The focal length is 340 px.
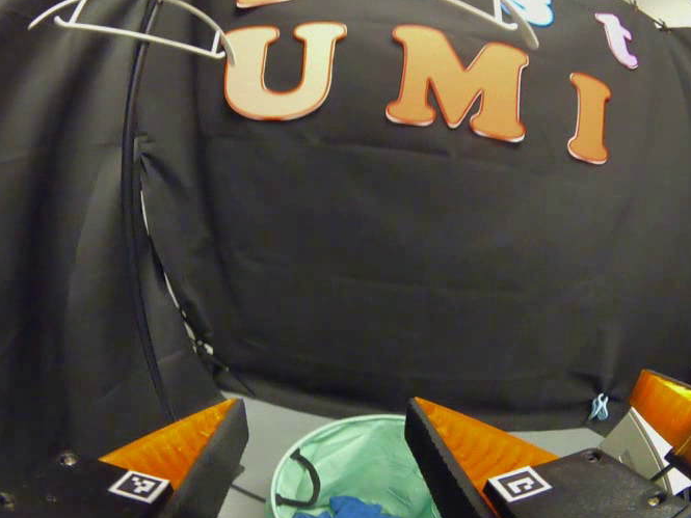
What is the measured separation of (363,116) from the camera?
0.751 metres

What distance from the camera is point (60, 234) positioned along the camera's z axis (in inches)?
21.59

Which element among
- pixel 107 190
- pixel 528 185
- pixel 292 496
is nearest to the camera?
pixel 292 496

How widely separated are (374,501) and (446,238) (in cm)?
81.3

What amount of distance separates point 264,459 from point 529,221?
1.169 meters

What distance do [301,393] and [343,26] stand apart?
1.382 meters

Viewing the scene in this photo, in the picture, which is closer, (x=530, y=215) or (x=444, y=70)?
(x=444, y=70)

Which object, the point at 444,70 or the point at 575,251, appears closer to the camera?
the point at 444,70

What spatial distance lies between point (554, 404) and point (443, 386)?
53.6 centimetres

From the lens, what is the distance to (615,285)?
875 millimetres

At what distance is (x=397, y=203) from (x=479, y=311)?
44.8 centimetres

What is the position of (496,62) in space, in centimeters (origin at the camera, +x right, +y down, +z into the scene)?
(40.8, -59.1, 67.1)

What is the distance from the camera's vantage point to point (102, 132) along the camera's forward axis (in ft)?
2.038

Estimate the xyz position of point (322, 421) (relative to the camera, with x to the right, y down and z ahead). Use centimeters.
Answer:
(-7.9, 69.4, 110.6)

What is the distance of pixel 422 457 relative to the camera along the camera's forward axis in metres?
0.106

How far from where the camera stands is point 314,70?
2.313 feet

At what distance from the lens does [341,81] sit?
0.718 meters

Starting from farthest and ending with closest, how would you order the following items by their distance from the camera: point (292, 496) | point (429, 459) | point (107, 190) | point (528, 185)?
1. point (528, 185)
2. point (107, 190)
3. point (292, 496)
4. point (429, 459)

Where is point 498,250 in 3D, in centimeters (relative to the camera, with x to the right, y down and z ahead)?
(43.1, -2.7, 86.7)

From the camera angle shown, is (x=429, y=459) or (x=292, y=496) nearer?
(x=429, y=459)

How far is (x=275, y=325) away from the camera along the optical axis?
3.406 ft

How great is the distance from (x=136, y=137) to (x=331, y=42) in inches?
23.88

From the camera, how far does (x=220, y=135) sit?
2.706ft
